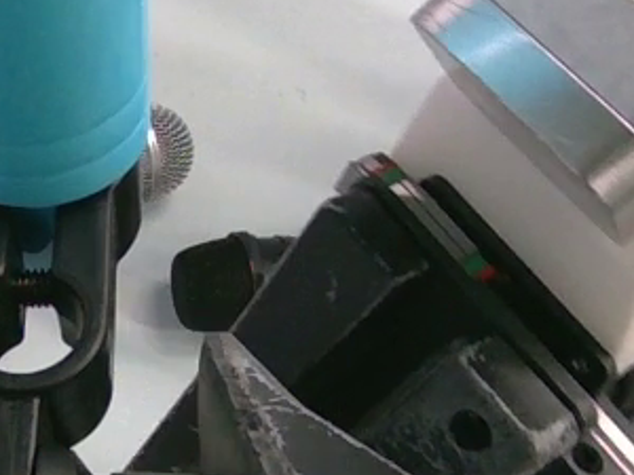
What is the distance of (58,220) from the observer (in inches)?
4.70

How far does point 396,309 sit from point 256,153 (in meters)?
0.344

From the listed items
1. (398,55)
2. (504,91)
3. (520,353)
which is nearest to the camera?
(504,91)

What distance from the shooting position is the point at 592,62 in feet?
0.439

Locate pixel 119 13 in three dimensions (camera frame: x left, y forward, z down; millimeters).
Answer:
(23, 106, -27)

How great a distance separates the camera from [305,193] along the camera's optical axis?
506 millimetres

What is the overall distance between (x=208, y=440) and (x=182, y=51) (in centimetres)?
42.9

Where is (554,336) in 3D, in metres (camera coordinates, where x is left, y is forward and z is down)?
(-0.040, 0.175, 0.018)

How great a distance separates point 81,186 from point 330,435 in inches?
1.80

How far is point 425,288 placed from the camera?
0.173m

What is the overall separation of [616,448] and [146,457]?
89 millimetres

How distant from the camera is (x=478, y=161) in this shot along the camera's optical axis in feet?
0.575

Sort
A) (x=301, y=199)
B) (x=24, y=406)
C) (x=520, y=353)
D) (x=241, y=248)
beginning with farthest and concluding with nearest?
(x=301, y=199) > (x=241, y=248) > (x=520, y=353) > (x=24, y=406)

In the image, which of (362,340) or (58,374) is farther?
(362,340)

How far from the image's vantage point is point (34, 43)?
0.328 ft

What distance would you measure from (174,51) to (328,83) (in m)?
0.093

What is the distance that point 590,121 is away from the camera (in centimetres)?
13.3

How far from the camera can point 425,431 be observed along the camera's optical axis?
16.9 cm

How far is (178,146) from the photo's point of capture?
1.460ft

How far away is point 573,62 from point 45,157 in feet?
0.239

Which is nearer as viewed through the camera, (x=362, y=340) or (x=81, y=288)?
(x=81, y=288)

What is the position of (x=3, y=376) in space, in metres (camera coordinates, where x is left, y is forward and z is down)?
(0.039, 0.109, 0.018)

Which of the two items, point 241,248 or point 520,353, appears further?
point 241,248
